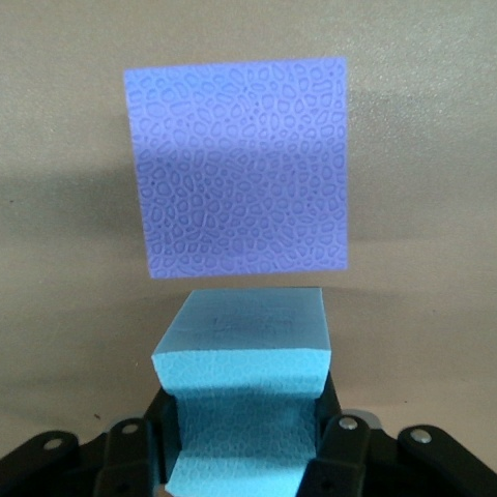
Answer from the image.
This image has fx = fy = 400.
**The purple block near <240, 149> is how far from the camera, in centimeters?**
17.4 cm

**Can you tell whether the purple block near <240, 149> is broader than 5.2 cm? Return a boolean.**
true

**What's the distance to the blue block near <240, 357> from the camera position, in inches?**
5.1 in

